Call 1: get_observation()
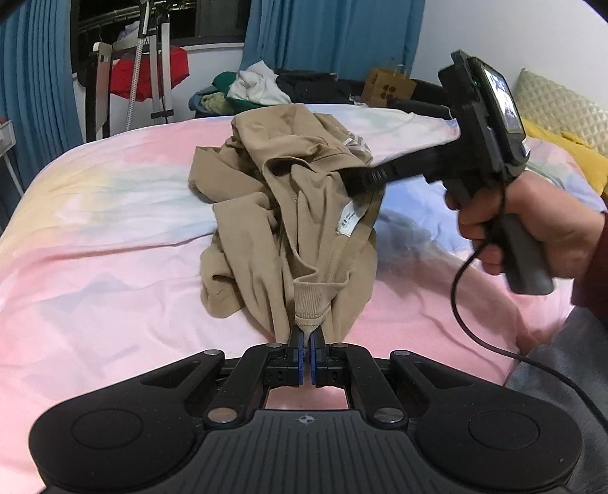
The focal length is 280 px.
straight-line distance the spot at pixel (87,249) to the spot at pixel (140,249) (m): 0.07
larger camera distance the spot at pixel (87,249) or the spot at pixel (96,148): spot at pixel (96,148)
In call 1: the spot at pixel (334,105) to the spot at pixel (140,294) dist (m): 0.73
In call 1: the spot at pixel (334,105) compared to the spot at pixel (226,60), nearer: spot at pixel (334,105)
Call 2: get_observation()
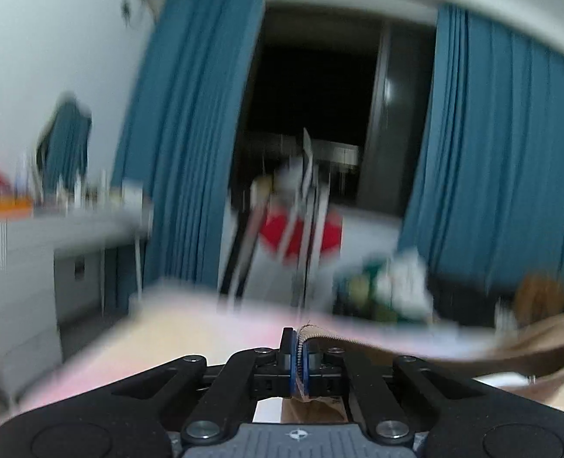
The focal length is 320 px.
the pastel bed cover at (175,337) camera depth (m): 0.60
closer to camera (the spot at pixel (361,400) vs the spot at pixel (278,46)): spot at pixel (361,400)
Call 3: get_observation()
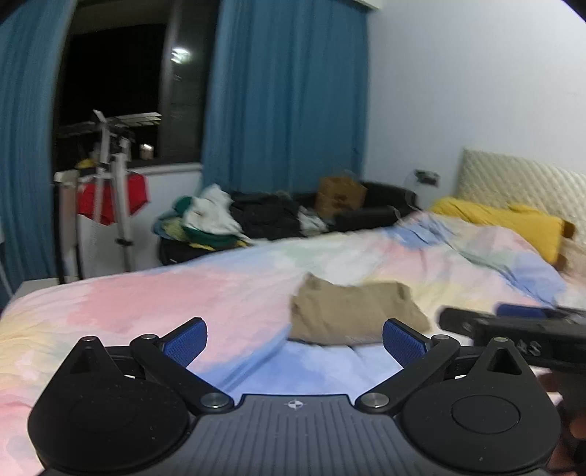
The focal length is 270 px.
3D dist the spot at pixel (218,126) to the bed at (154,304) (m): 1.42
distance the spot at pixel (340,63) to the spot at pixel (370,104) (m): 0.43
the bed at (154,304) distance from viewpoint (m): 0.57
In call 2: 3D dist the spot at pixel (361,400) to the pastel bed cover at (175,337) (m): 0.61
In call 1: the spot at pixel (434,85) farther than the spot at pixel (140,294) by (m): 1.32
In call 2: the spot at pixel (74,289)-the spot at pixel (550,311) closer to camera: spot at pixel (550,311)
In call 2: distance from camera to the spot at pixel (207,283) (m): 2.09
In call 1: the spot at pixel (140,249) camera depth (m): 0.26
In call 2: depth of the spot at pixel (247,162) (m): 2.37
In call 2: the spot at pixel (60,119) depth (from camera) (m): 1.31
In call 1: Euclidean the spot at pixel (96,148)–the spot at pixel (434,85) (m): 1.99
